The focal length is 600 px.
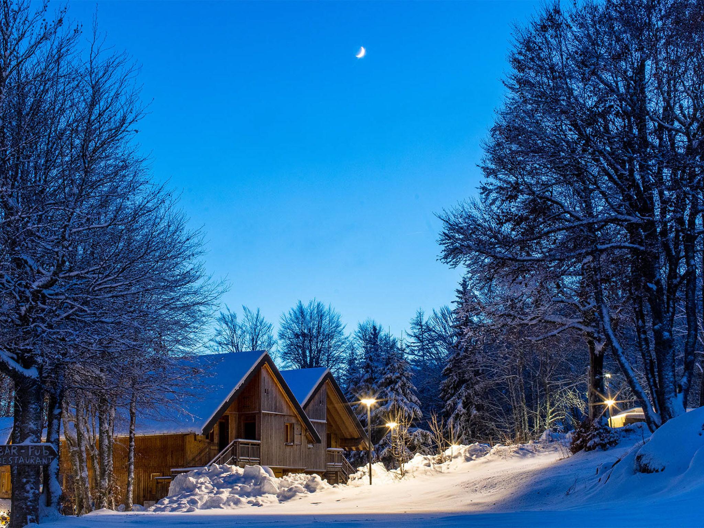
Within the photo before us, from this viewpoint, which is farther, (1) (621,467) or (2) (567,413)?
(2) (567,413)

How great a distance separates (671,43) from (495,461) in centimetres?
1729

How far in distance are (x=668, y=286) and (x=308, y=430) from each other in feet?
70.4

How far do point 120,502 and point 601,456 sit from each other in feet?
62.9

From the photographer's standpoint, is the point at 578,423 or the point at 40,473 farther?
the point at 578,423

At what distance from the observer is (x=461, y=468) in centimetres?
2389

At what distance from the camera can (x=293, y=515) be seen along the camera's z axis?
1245cm

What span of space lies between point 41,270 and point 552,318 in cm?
1334

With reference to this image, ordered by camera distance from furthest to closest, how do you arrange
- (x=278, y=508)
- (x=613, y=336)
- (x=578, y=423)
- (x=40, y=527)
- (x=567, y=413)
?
(x=567, y=413), (x=578, y=423), (x=278, y=508), (x=613, y=336), (x=40, y=527)

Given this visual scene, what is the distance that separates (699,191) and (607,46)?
335cm

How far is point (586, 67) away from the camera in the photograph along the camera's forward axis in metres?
11.7

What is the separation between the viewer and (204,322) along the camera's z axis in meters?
16.5

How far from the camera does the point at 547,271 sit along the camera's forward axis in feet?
39.2

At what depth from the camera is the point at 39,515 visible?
38.0 ft

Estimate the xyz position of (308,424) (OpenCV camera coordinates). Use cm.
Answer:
(-211, 785, 2948)

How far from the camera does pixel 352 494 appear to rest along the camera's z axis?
64.7ft

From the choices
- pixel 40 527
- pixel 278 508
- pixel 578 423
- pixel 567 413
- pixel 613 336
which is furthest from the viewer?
pixel 567 413

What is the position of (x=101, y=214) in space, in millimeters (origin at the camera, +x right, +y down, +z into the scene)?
(-4881, -970, 11750)

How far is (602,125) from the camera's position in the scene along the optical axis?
1185cm

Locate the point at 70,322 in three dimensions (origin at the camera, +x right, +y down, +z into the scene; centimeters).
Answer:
(-527, 109, 1130)

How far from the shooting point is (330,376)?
33.1 m

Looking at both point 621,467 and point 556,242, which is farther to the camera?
point 556,242

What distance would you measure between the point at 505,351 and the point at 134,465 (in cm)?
1612
